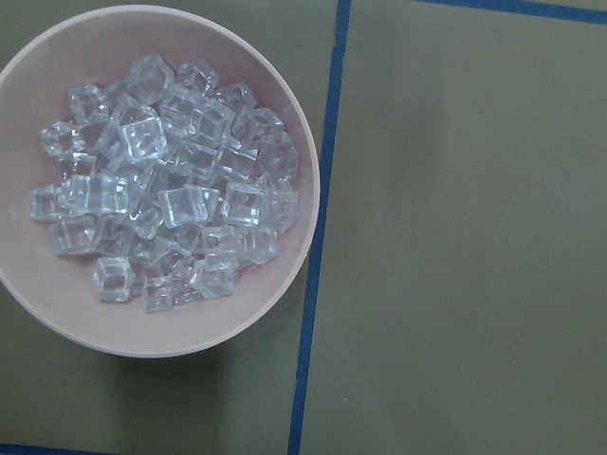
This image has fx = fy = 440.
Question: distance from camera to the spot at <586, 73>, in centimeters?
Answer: 34.4 cm.

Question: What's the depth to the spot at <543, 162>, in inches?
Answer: 13.8 in.

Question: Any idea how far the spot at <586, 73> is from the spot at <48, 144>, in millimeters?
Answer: 401 mm.

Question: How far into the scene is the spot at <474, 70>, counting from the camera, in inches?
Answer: 13.5 in.

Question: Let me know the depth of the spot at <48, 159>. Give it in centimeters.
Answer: 29.9 cm.

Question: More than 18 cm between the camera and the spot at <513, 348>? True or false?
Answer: True.

